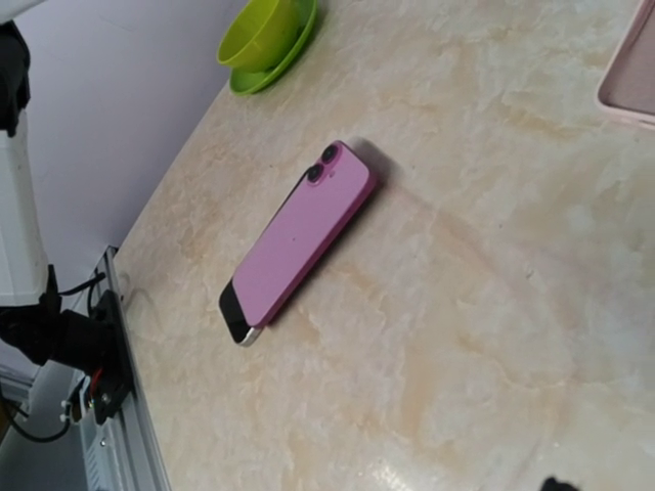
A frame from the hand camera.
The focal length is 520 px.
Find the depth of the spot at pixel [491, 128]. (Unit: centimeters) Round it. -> about 31 cm
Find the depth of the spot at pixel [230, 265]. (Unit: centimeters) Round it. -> about 47 cm
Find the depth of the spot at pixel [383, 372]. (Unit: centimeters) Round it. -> about 29 cm
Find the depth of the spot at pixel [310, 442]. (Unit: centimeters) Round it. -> about 31 cm
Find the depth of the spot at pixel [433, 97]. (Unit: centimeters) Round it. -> about 36 cm
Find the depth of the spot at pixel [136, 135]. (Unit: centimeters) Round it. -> about 72 cm
